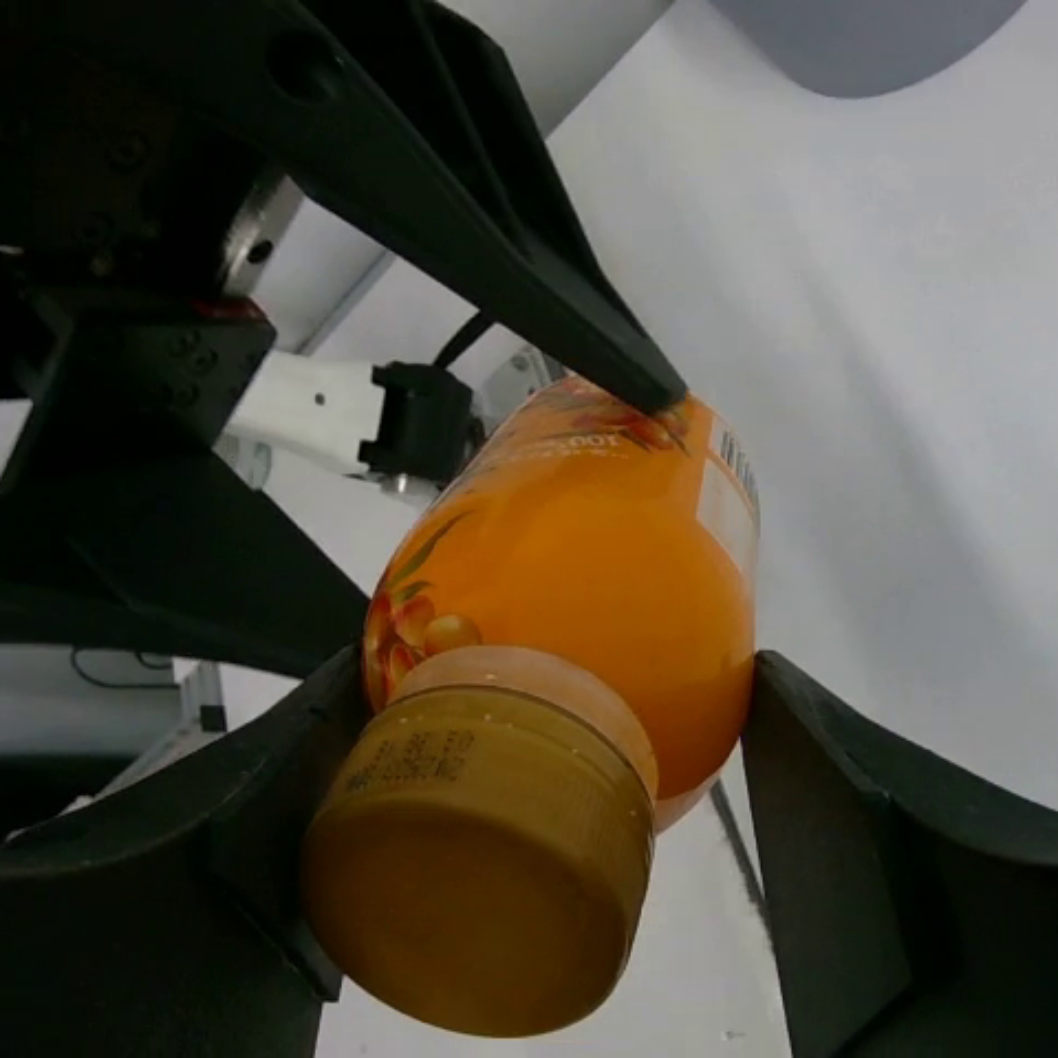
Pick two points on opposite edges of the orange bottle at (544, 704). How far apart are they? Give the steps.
True size ≈ 5.7 cm
Edge pixels: (363, 655), (727, 755)
Size in pixels = √((727 − 363)² + (755 − 655)²) = 377 px
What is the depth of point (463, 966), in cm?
9.4
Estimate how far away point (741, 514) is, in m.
0.155
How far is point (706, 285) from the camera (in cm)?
58.1
